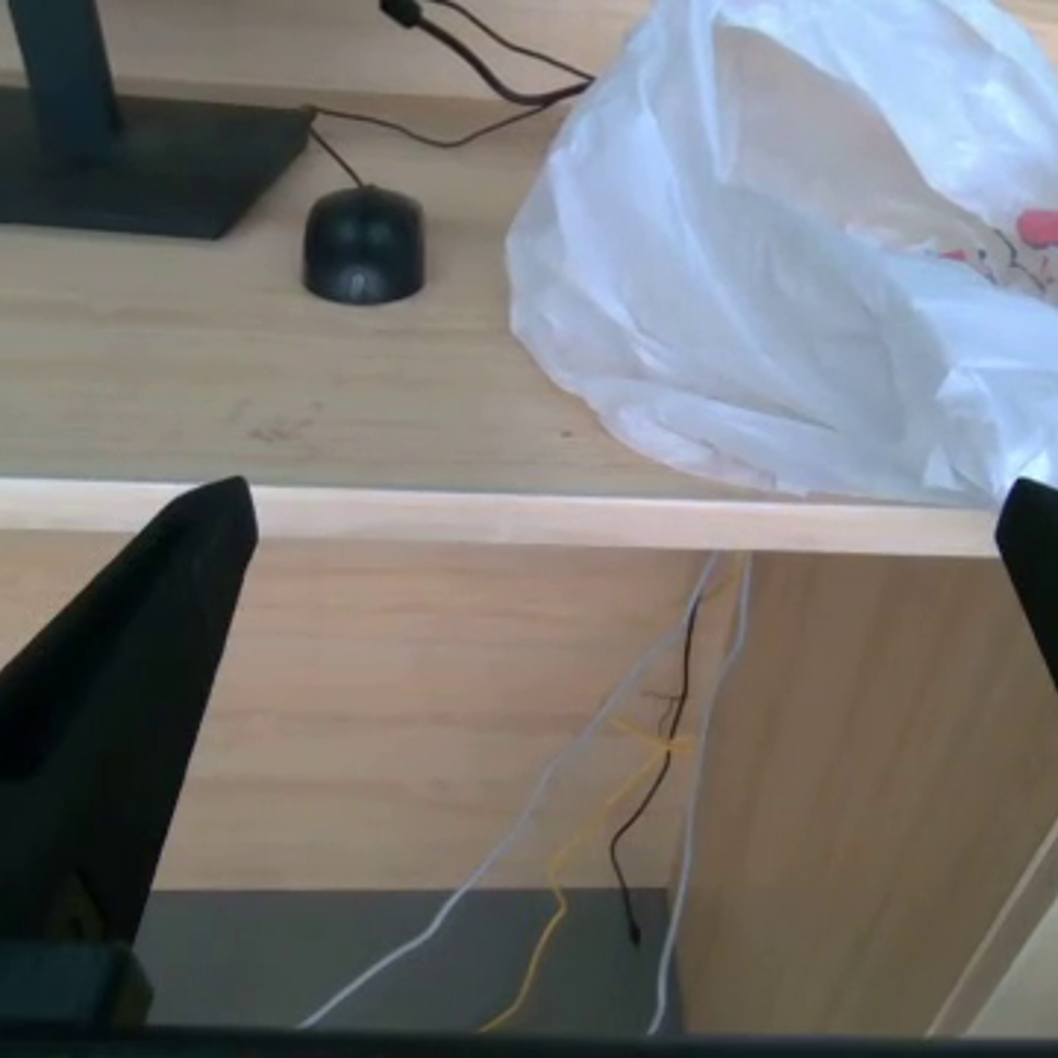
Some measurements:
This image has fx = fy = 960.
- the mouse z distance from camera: 40.6 centimeters
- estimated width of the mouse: 4.8 centimeters
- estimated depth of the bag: 23.9 centimeters
